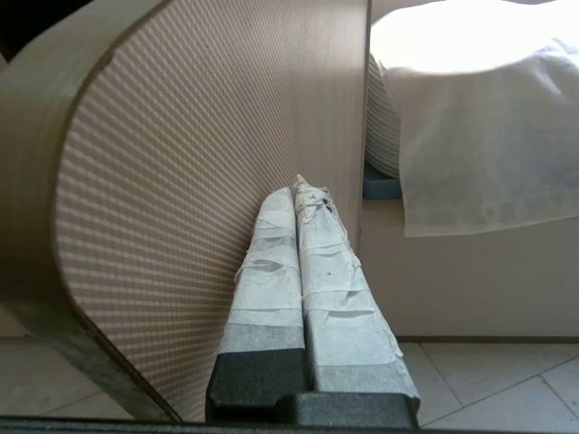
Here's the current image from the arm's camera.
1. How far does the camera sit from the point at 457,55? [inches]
21.6
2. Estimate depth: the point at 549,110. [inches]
21.5
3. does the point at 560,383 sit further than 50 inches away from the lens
No.
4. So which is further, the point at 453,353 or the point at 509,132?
point at 453,353
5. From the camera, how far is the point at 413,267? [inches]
27.9
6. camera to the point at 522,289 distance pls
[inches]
29.4
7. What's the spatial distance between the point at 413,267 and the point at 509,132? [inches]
10.6
